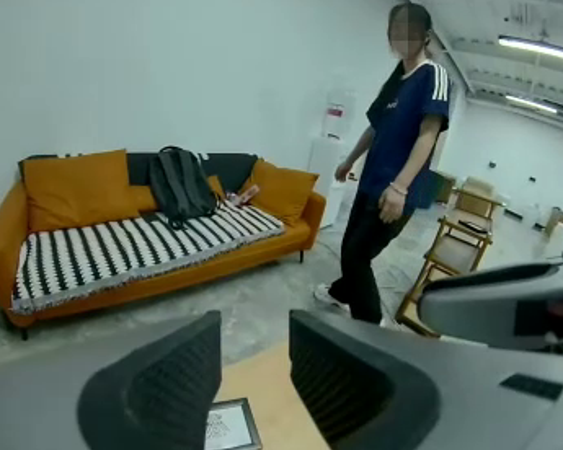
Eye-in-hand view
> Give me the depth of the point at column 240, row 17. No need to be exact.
1.2 m
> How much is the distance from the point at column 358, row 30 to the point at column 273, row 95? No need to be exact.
1.2 m
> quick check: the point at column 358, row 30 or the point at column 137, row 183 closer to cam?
The point at column 137, row 183
